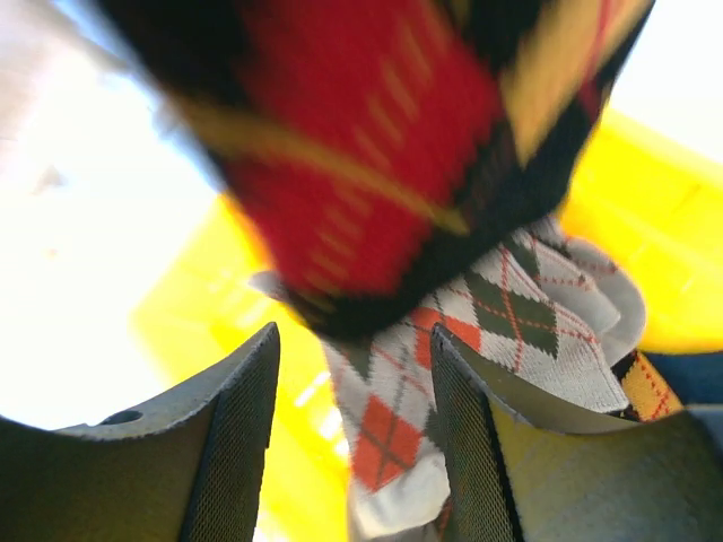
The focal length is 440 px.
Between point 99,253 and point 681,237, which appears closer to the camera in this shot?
point 681,237

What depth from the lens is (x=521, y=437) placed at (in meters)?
0.066

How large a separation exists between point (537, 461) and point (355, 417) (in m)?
0.167

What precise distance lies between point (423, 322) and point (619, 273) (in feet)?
0.286

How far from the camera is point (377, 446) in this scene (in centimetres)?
20.7

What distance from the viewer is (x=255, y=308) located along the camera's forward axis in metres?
0.292

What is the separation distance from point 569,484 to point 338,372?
0.602ft

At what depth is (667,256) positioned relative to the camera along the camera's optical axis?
0.726ft

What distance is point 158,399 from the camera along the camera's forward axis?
8.7 centimetres

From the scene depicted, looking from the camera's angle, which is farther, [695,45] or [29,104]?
[29,104]

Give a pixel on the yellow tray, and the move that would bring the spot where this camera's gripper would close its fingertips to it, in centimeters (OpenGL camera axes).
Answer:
(667, 226), offset (15.2, 4.3, -6.5)

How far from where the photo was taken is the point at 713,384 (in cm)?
19.4

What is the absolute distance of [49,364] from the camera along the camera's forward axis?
1.116 feet

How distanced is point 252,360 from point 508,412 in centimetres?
6.2

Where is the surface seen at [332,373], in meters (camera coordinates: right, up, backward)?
(-0.014, -0.053, -0.232)

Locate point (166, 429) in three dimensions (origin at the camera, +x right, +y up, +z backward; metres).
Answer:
(-0.029, -0.024, -0.066)

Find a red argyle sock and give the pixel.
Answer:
[362, 169]

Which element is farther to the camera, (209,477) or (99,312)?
(99,312)

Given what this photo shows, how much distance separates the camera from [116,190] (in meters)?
0.344
